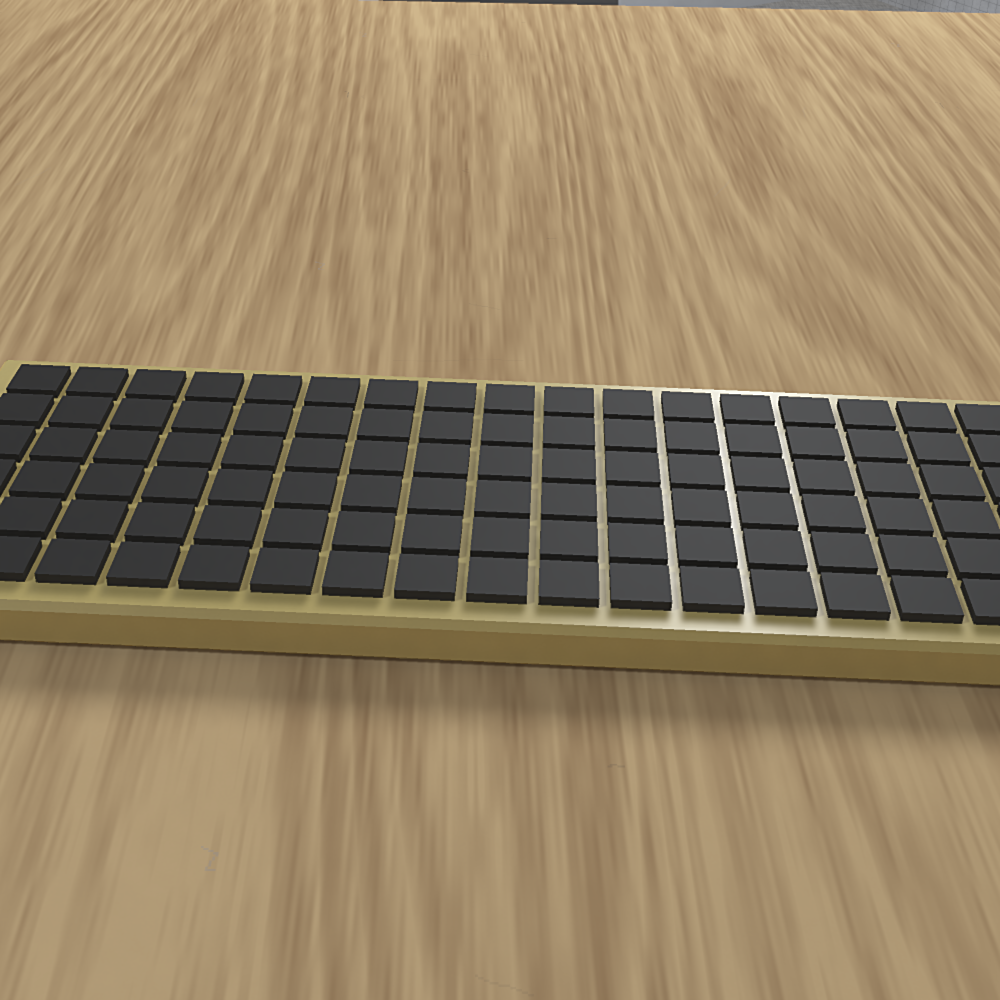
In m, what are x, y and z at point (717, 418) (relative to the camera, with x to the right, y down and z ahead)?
(0.069, -0.026, 0.466)

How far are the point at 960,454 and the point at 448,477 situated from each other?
157 mm

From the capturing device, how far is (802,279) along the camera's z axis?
0.58 m

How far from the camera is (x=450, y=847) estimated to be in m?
0.33

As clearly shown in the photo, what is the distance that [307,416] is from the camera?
1.490ft

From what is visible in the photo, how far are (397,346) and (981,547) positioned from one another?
222 millimetres

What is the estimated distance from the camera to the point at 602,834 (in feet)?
1.10

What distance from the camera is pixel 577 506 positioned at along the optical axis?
41.7cm

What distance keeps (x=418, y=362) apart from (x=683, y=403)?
0.10 m

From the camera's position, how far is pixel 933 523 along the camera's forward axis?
420 mm

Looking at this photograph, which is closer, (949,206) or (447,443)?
(447,443)

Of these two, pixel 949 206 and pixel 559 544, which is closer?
pixel 559 544

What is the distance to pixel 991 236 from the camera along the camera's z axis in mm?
625

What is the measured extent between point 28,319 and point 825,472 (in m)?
0.30

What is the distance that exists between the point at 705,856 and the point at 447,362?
23.8 centimetres

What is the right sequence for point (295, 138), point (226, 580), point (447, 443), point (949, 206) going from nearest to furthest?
point (226, 580) < point (447, 443) < point (949, 206) < point (295, 138)

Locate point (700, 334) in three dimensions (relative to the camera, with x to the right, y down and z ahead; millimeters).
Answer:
(75, -62, 543)

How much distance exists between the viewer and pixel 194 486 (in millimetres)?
420

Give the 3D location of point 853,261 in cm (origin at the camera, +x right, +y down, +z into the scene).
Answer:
(14.5, -9.8, 60.0)

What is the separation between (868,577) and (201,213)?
0.35m

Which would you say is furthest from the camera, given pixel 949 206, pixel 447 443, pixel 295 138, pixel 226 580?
pixel 295 138

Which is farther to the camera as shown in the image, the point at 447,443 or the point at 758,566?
the point at 447,443

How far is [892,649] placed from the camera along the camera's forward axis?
0.38 m
